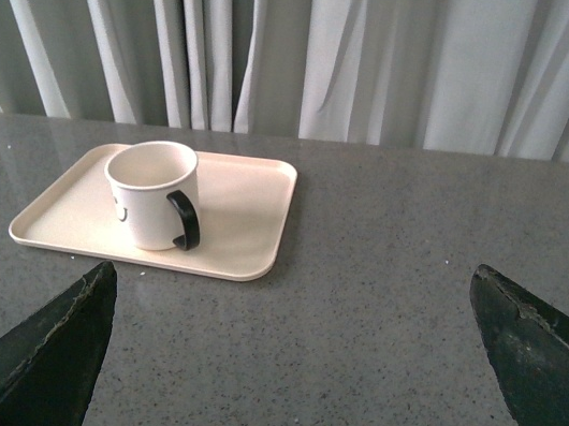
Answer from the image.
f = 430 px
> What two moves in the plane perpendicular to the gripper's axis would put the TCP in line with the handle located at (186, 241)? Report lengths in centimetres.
8.0 cm to the left, 19.4 cm down
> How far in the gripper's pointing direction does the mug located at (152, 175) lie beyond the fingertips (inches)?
13.6 in
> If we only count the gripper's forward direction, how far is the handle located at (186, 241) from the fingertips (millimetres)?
257 mm
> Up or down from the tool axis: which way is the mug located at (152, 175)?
down
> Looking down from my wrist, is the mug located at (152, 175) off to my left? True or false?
true
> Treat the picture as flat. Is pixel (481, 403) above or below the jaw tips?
below
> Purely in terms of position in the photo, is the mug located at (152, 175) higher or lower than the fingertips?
higher
